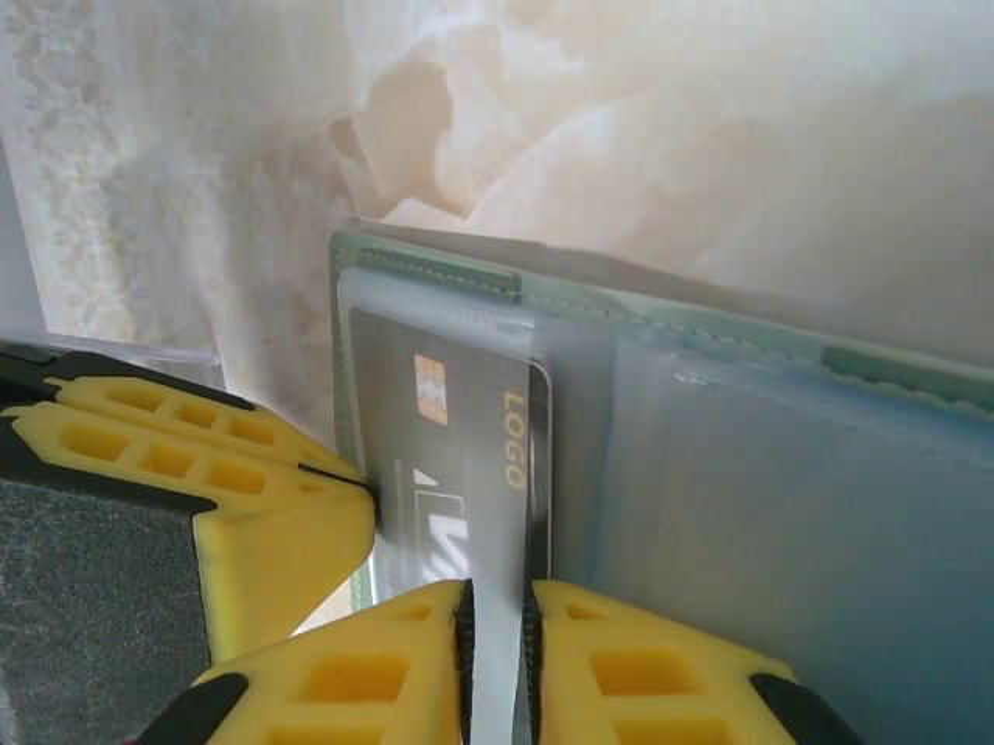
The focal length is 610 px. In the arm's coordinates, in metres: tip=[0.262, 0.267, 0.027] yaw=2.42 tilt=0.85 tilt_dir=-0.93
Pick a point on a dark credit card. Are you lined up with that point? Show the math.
Dark credit card: pixel (451, 450)
Spot straight below the gripper: (535, 589)
Offset right in the picture ~ -0.020 m
Offset up in the picture ~ 0.018 m
Picture right, in the arm's axes = (cos(yaw), sin(yaw)) = (cos(2.42), sin(2.42)) = (-0.751, 0.661)
Picture up, in the arm's axes = (-sin(yaw), cos(yaw)) = (-0.661, -0.751)
Move = offset right * picture right + offset up * picture up = -0.020 * (-0.751, 0.661) + 0.018 * (-0.661, -0.751) = (0.003, -0.027) m
Target = tip + move = (0.262, 0.267) + (0.003, -0.027) = (0.265, 0.240) m
Length of the move = sqrt(0.003**2 + (-0.027)**2) = 0.027 m
Lined up (within 0.02 m)? 0.027 >= 0.02, so no
